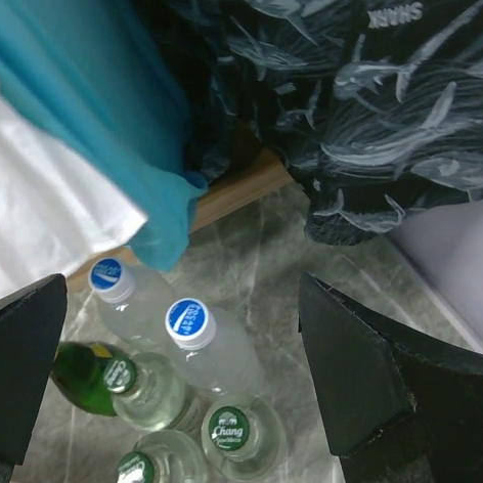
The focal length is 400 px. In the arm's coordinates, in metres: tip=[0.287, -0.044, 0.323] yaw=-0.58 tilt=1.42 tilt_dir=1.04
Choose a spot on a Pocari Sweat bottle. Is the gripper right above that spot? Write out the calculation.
Pocari Sweat bottle: at (212, 352)
Going straight down, the gripper lands at: (272, 406)
Gap right in the image ≈ -0.022 m
Gap up in the image ≈ 0.013 m
Image right, in the arm's axes = (cos(yaw), sin(yaw)) = (cos(-0.58), sin(-0.58)) = (0.836, -0.548)
Image up, in the arm's axes = (-sin(yaw), cos(yaw)) = (0.548, 0.836)
Move = gap right × image right + gap up × image up = -0.022 × (0.836, -0.548) + 0.013 × (0.548, 0.836) = (-0.011, 0.023) m
Goal = tip + move = (0.287, -0.044) + (-0.011, 0.023) = (0.276, -0.021) m
Distance to move = √((-0.011)² + 0.023²) = 0.025 m
Lined up (within 0.02 m)? 0.025 ≥ 0.02, so no
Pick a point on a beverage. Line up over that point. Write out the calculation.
Beverage: at (244, 436)
Going straight down, the gripper lands at: (272, 406)
Gap right in the image ≈ -0.003 m
Gap up in the image ≈ -0.040 m
Image right, in the arm's axes = (cos(yaw), sin(yaw)) = (cos(-0.58), sin(-0.58)) = (0.836, -0.548)
Image up, in the arm's axes = (-sin(yaw), cos(yaw)) = (0.548, 0.836)
Move = gap right × image right + gap up × image up = -0.003 × (0.836, -0.548) + (-0.040) × (0.548, 0.836) = (-0.024, -0.032) m
Goal = tip + move = (0.287, -0.044) + (-0.024, -0.032) = (0.263, -0.076) m
Distance to move = √((-0.024)² + (-0.032)²) = 0.040 m
Lined up to begin with (within 0.02 m)? 0.040 ≥ 0.02, so no
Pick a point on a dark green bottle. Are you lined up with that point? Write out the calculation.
Dark green bottle: at (80, 362)
Going straight down, the gripper lands at: (272, 406)
Gap right in the image ≈ -0.144 m
Gap up in the image ≈ 0.019 m
Image right, in the arm's axes = (cos(yaw), sin(yaw)) = (cos(-0.58), sin(-0.58)) = (0.836, -0.548)
Image up, in the arm's axes = (-sin(yaw), cos(yaw)) = (0.548, 0.836)
Move = gap right × image right + gap up × image up = -0.144 × (0.836, -0.548) + 0.019 × (0.548, 0.836) = (-0.110, 0.095) m
Goal = tip + move = (0.287, -0.044) + (-0.110, 0.095) = (0.177, 0.051) m
Distance to move = √((-0.110)² + 0.095²) = 0.145 m
Lined up (within 0.02 m)? 0.145 ≥ 0.02, so no
